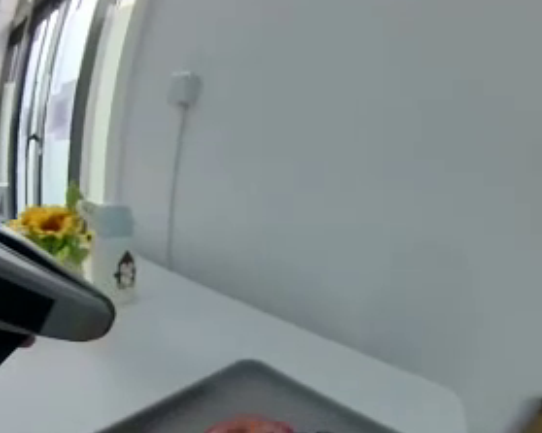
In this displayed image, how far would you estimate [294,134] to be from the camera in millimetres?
687

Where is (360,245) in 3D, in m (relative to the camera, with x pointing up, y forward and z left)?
(-0.058, 0.604, -0.189)

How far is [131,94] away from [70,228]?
64.8 cm

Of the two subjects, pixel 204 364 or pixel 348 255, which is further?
pixel 348 255

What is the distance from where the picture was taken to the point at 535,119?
428 millimetres

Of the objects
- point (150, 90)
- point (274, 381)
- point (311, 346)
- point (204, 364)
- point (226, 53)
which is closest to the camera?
point (274, 381)

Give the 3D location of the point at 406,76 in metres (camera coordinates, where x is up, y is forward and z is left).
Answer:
(0.295, 0.555, -0.262)

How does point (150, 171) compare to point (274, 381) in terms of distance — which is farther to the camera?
point (150, 171)

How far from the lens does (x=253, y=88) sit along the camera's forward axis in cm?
74.4

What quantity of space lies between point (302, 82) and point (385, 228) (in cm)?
38.2

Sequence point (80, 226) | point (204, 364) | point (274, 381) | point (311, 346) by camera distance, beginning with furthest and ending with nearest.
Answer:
point (80, 226), point (311, 346), point (204, 364), point (274, 381)

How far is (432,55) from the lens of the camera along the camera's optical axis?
52.7 cm

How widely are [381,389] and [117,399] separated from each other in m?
0.348

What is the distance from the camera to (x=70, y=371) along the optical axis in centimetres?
30.8

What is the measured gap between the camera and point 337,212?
24.91 inches

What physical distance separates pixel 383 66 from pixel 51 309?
667 millimetres

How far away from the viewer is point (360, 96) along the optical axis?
1.987 feet

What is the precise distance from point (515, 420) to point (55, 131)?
9.717 ft

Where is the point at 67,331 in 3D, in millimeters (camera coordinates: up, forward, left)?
(-55, 135, 112)

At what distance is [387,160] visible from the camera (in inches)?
22.72

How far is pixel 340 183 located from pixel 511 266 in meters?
0.387

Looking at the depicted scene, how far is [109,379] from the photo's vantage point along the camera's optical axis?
1.009ft

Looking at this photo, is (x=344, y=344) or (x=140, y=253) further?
(x=140, y=253)
